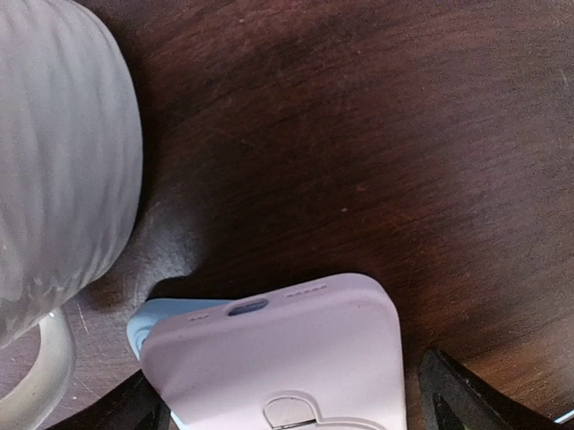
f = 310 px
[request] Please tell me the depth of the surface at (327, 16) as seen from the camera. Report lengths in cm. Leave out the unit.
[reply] 6.2
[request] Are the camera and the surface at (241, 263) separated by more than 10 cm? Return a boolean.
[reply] false
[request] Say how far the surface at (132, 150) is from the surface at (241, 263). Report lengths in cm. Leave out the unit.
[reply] 4.3
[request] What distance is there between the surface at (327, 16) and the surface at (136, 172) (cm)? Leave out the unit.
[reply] 6.1
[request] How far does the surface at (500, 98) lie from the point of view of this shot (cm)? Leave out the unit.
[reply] 6.3
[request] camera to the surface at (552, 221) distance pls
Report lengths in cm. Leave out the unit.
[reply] 7.2
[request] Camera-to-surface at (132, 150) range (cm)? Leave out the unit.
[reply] 6.7
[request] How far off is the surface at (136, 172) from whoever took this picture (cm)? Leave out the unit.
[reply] 7.1
